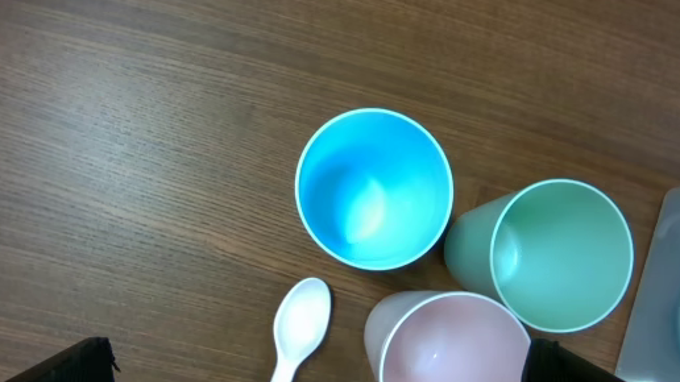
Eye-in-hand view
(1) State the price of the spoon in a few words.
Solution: Can't tell from the photo.
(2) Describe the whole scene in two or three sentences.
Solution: Three cups, one bright blue, one pale green and one pale pink, sit close together on a brown wood-grain surface, with a white spoon beside them. Part of a grey object shows at the right edge. Dark shapes that look like gripper fingers are visible at the bottom left and bottom right.
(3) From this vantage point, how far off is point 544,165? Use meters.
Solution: 0.312
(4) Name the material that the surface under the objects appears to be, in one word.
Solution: Wood
